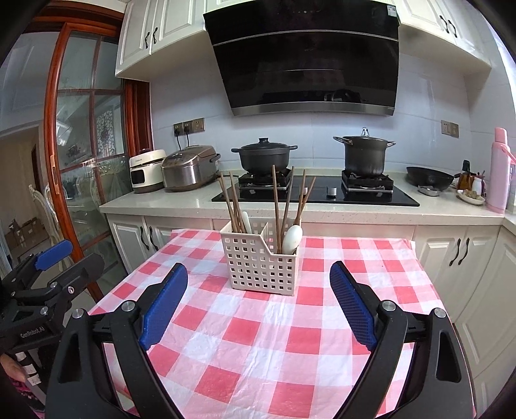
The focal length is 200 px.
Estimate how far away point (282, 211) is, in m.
0.607
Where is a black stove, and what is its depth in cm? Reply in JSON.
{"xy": [395, 195], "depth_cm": 65.1}
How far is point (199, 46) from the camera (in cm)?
77.5
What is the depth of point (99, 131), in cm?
94.8
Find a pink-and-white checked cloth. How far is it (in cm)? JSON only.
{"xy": [233, 354], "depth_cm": 26.4}
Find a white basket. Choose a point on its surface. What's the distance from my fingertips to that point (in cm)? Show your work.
Where the fingertips would meet: at (261, 267), depth ≈ 12.9 cm
White basket: at (255, 268), depth ≈ 38.1 cm
Ahead = object depth - fingertip depth = 38.1 - 12.9 = 25.2 cm
Right of the fingertips ≈ -0.9 cm
Down from the fingertips ≈ 7.2 cm
Straight-line distance = √(ahead² + right² + down²) = √(25.2² + (-0.9)² + 7.2²) = 26.2 cm
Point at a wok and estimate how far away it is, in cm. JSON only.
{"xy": [420, 176], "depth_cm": 75.7}
